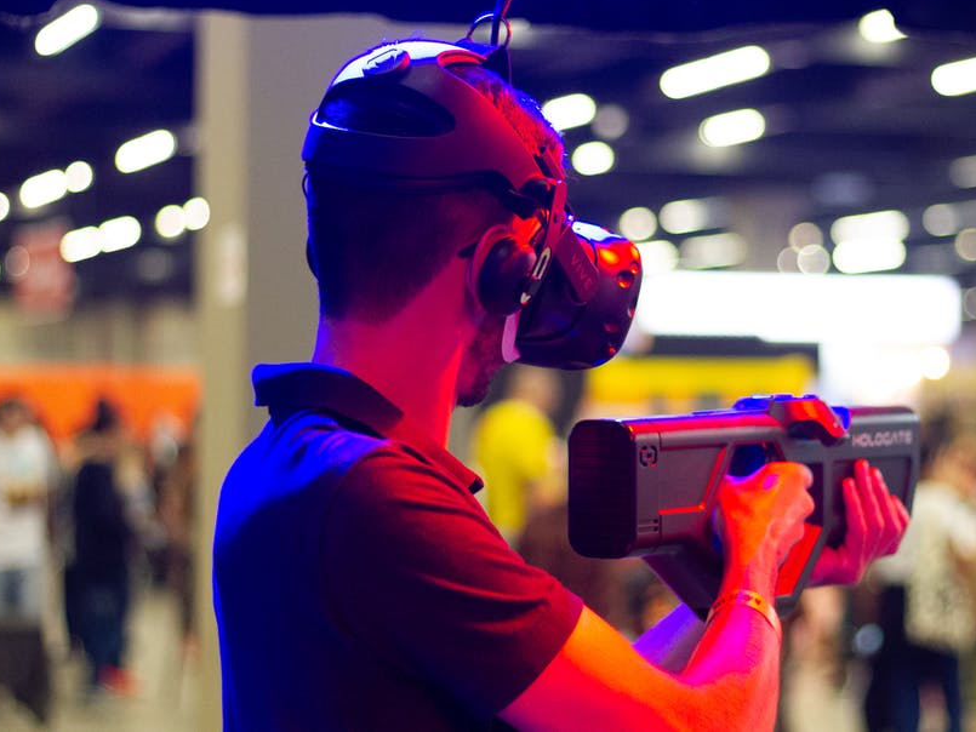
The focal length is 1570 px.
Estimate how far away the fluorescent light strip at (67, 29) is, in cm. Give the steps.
Edge pixels: (34, 50), (98, 10)
Real size ≈ 31.4 cm
Size in the image = √((98 - 34)² + (50 - 10)²) = 75 px
Distance = focal length × real size / size in the image = 1570 × 31.4 / 75 = 657.3 cm
